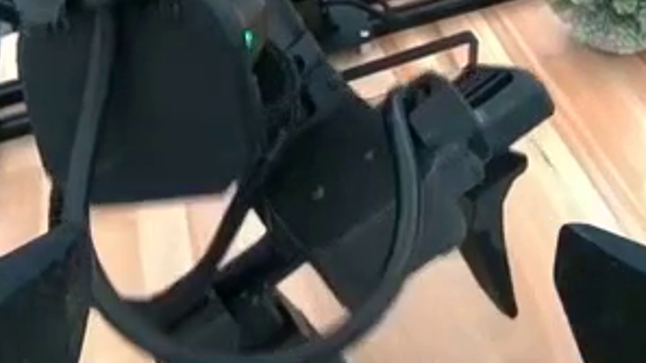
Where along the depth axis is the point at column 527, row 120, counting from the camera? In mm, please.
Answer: 278 mm from the camera.
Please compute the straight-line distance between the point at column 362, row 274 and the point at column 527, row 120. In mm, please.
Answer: My estimate is 95 mm.
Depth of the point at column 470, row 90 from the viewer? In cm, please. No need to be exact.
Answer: Close to 28 cm.
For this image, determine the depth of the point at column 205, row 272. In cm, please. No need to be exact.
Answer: Depth: 27 cm.
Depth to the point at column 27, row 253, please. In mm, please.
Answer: The camera is 90 mm from the point at column 27, row 253.
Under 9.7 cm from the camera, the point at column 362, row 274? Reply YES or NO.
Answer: NO
